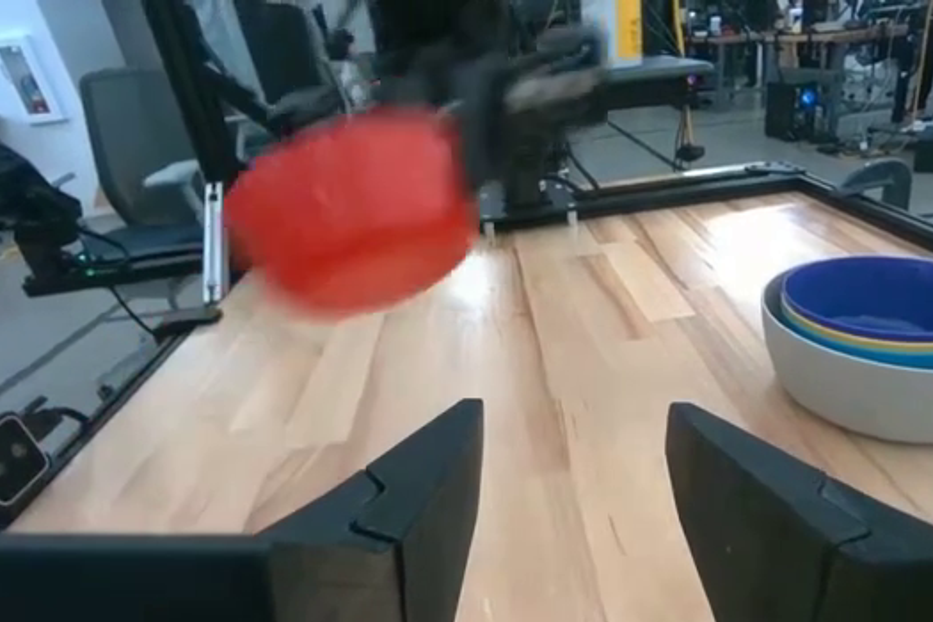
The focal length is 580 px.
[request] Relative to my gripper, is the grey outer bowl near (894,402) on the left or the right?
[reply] right
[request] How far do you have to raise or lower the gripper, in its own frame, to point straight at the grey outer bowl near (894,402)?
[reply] 9.0 cm down
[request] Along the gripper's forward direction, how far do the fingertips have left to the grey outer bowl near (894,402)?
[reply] 17.2 cm
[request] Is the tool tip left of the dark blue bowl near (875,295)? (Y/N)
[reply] Y
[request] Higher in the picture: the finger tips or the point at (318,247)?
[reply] the point at (318,247)
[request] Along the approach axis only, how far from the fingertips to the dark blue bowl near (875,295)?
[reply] 29.5 cm
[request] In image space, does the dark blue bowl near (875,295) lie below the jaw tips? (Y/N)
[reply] N
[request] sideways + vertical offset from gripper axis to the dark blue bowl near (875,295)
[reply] 23.5 cm right, then 7.0 cm down
